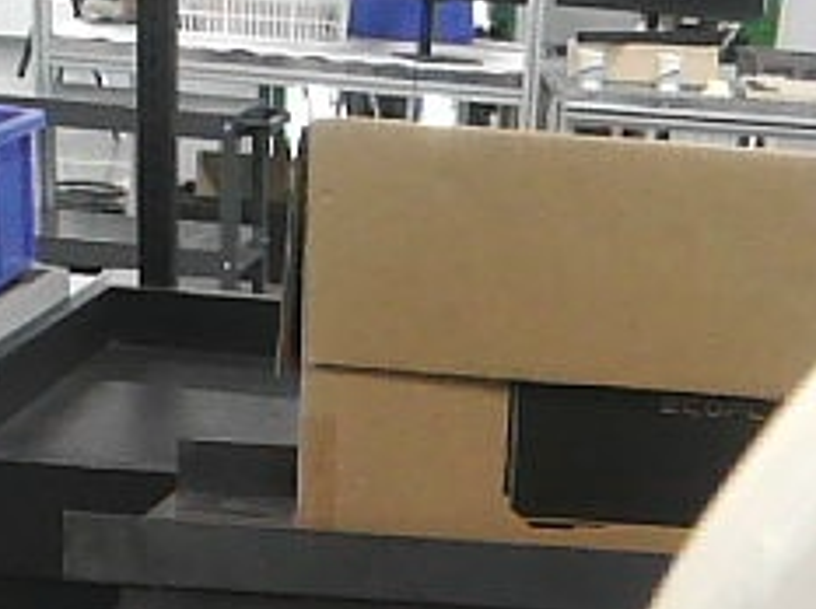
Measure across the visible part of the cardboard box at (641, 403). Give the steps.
Actual size ≈ 21.2 cm
Edge pixels: (631, 549), (659, 144)
Size in the image = √((659 - 631)² + (549 - 144)²) = 406 px
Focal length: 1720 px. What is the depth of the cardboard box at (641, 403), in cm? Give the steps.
Distance from the camera = focal length × actual size / size in the image = 1720 × 21.2 / 406 = 89.8 cm
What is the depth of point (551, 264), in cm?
88.5
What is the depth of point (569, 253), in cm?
88.4
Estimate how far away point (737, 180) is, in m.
0.878
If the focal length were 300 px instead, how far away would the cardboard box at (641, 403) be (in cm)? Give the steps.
Distance from the camera = focal length × actual size / size in the image = 300 × 21.2 / 406 = 15.7 cm
